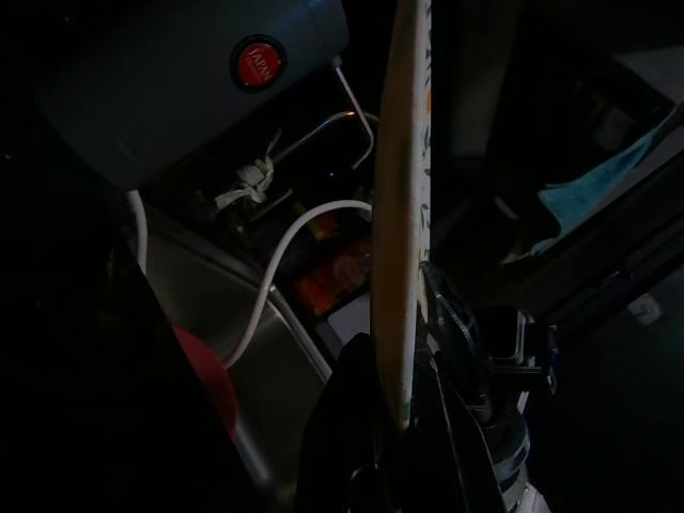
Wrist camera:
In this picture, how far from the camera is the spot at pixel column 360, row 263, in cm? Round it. 88 centimeters or so.
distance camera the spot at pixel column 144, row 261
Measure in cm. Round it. The spot at pixel column 144, row 261 sits about 37 centimeters away.
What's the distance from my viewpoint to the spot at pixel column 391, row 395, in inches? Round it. Approximately 3 inches.
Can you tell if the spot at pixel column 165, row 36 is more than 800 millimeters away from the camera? nope
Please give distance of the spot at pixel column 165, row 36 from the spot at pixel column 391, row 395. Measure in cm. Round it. My estimate is 34 centimeters.
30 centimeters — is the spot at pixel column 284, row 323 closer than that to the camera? nope
